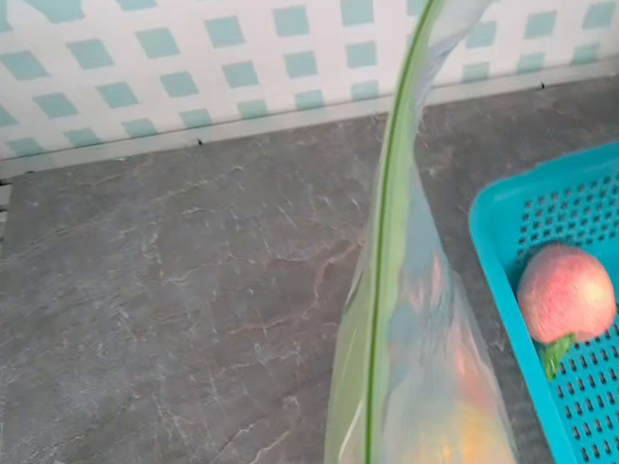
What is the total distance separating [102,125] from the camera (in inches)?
22.83

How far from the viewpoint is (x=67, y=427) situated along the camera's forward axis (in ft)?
1.51

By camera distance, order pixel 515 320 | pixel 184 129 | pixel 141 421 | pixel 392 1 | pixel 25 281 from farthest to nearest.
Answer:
pixel 184 129 > pixel 25 281 > pixel 392 1 > pixel 141 421 > pixel 515 320

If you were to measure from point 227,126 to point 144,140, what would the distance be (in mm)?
88

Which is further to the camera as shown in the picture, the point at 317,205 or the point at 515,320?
the point at 317,205

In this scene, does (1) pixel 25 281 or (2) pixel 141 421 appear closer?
(2) pixel 141 421

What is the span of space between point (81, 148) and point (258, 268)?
24.9 cm

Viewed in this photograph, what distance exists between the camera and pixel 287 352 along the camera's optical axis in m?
0.45

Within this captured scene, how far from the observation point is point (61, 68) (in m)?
0.52

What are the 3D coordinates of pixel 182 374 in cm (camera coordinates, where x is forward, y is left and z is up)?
(46.1, 10.2, -11.2)

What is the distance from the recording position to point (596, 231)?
0.42 meters

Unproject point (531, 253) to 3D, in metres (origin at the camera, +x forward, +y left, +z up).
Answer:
(0.425, -0.185, -0.017)

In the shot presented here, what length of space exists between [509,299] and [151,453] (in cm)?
29.9

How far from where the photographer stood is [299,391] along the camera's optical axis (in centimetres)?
43.9

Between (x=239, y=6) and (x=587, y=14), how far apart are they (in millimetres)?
338

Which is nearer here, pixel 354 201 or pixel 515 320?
pixel 515 320

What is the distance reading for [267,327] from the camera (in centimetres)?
46.6

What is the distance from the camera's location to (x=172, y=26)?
1.601ft

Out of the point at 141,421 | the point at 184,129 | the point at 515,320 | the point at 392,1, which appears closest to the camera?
the point at 515,320

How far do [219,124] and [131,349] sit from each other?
0.24 meters

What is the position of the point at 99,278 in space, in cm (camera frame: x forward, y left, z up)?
(51.2, 18.5, -4.0)

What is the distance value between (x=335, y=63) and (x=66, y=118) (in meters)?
0.27

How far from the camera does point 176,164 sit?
1.815ft
